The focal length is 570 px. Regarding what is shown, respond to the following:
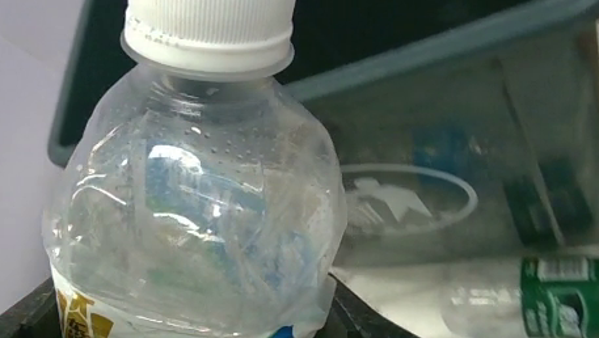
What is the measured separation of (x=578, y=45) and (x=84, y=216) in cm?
20.7

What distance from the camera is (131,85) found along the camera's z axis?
113 mm

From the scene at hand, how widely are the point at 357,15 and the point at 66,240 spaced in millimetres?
516

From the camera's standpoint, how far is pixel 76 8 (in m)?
0.789

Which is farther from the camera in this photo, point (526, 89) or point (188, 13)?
point (526, 89)

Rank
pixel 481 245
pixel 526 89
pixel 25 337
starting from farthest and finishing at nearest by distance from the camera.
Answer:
pixel 481 245
pixel 526 89
pixel 25 337

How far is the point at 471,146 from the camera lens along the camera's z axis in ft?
1.019

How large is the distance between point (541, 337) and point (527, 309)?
0.025 meters

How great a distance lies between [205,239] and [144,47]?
0.121ft

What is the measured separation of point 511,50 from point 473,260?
0.315 m

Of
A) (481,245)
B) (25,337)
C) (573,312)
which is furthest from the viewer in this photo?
(481,245)

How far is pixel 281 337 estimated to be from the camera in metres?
0.110

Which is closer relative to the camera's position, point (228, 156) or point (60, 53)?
point (228, 156)

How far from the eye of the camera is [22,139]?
87.3cm

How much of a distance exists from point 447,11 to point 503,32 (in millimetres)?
373

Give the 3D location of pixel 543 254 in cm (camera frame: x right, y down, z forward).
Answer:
(19.5, 7.1, 48.6)

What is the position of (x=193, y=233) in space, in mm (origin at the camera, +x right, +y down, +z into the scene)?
(-20, 12, 102)

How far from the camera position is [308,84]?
0.844ft

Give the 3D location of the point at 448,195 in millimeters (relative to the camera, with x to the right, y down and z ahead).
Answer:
(93, 18, 376)

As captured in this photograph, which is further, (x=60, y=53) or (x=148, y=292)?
(x=60, y=53)

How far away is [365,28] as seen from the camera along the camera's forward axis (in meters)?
0.599

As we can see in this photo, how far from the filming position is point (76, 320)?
0.105m

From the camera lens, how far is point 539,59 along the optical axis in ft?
0.792
